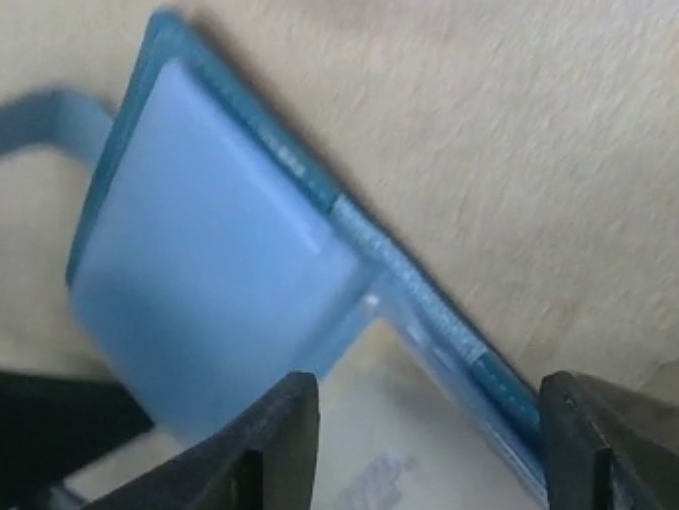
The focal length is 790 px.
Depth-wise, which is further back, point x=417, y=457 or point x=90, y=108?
point x=90, y=108
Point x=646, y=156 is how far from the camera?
0.122 m
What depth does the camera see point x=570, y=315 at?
0.140 m
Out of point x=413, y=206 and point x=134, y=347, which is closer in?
point x=413, y=206
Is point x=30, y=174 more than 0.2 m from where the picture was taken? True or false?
true
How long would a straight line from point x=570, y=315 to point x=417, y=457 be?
0.053 m
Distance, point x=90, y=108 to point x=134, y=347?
0.063 m
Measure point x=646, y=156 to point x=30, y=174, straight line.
0.186 m
